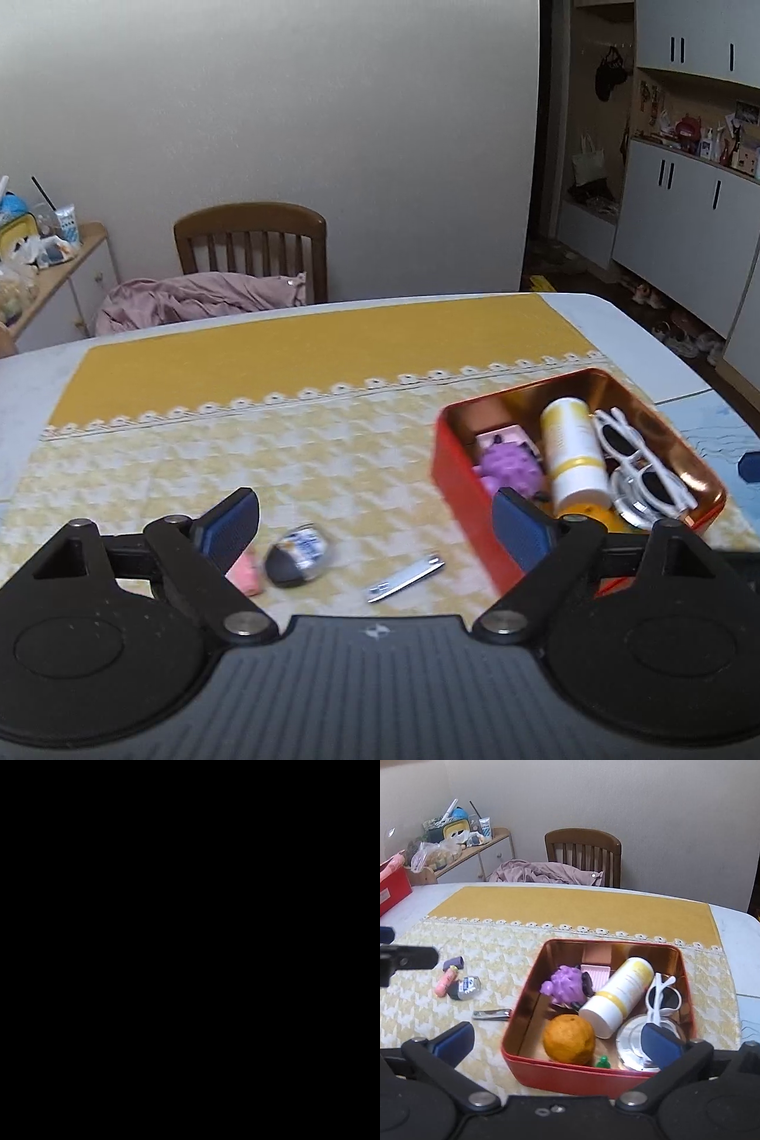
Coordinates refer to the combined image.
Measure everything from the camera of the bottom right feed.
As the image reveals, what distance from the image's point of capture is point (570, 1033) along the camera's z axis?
0.760 ft

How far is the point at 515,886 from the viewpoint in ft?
2.203

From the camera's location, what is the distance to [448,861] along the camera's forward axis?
89.5 centimetres

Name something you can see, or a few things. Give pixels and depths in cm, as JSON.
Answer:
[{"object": "purple small cylinder", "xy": [455, 964], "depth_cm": 40.6}, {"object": "purple knobbly toy", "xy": [562, 987], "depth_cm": 29.5}, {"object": "orange round fruit", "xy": [570, 1040], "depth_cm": 22.8}, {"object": "pink short tube", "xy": [445, 984], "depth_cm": 37.0}, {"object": "yellow patterned cloth", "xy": [575, 906], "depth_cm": 54.9}]

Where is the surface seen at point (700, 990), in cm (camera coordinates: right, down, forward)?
(18.8, 5.5, 33.2)

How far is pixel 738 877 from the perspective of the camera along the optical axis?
1.042 metres

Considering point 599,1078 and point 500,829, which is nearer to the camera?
point 599,1078

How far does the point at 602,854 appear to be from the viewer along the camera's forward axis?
1.107m

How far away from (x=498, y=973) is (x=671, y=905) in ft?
1.260

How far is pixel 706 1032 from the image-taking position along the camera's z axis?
276 mm

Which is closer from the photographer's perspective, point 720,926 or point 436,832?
point 720,926

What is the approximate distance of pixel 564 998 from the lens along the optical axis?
0.962 ft

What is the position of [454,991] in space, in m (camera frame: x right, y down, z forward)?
(-0.174, 0.061, 0.354)

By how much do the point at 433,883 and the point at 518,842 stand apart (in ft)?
2.038

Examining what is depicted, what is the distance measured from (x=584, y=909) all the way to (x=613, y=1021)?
31.6 centimetres

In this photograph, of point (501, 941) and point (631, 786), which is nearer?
point (501, 941)

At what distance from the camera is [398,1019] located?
0.326 meters

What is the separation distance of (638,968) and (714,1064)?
0.230m
